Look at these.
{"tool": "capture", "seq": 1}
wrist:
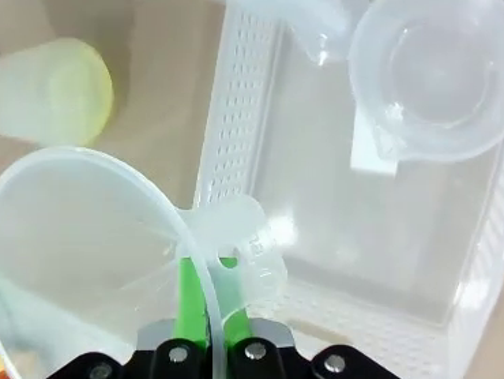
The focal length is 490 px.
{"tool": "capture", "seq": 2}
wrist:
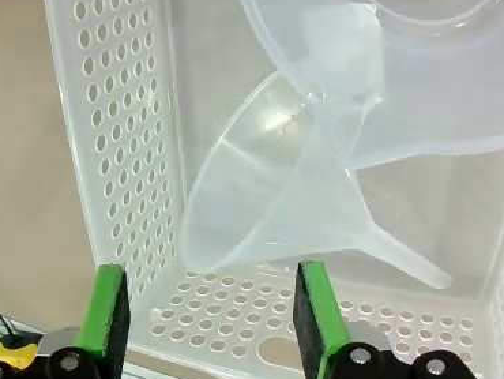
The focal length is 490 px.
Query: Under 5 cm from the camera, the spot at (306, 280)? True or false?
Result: False.
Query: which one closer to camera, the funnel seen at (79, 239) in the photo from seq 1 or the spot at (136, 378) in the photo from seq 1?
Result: spot at (136, 378) in the photo from seq 1
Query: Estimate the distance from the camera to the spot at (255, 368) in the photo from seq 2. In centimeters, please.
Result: 24.2
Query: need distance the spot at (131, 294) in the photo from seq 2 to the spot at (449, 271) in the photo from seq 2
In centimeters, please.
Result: 17.6
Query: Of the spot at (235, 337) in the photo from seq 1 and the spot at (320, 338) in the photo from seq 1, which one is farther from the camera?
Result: spot at (320, 338) in the photo from seq 1
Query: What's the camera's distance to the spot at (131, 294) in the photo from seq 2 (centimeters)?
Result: 25.7
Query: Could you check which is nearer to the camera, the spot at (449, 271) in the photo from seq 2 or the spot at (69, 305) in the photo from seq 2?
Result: spot at (449, 271) in the photo from seq 2
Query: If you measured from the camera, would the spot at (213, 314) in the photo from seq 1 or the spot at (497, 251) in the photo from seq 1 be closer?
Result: spot at (213, 314) in the photo from seq 1
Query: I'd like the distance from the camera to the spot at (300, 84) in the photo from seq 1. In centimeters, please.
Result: 37.6
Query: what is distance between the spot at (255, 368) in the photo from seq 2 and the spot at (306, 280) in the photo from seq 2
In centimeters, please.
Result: 12.7
